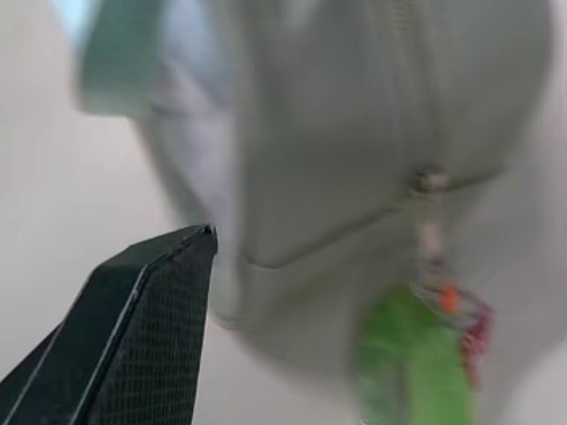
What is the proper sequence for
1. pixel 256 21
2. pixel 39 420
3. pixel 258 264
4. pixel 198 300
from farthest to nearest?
pixel 258 264 > pixel 256 21 > pixel 198 300 > pixel 39 420

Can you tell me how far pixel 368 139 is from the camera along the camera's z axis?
0.165m

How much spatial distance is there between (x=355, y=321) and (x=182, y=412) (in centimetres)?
15.8

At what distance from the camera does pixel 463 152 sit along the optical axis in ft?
0.604

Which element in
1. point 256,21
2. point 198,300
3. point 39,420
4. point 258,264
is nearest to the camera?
point 39,420

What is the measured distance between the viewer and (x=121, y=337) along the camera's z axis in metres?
0.068

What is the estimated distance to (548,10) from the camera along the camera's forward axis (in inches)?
7.14

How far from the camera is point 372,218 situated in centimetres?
19.4

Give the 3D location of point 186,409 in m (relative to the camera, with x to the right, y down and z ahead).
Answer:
(-0.013, 0.026, 0.086)

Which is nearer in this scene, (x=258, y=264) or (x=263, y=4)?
(x=263, y=4)

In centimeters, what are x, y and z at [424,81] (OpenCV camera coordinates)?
(3.7, -3.4, 16.3)

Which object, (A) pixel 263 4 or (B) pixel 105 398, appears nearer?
(B) pixel 105 398

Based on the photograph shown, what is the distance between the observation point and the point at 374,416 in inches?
8.63

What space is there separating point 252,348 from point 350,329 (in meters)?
0.037

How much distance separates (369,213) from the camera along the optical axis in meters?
0.188

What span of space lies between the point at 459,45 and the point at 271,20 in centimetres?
5.2

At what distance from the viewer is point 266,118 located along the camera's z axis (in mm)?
150

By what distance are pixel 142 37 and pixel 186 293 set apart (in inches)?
4.37

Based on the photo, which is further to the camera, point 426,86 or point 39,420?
point 426,86

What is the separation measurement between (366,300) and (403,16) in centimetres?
11.7

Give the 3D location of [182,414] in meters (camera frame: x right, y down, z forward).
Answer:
(-0.013, 0.026, 0.084)

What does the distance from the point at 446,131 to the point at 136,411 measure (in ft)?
0.419

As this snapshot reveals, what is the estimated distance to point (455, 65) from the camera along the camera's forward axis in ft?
0.539
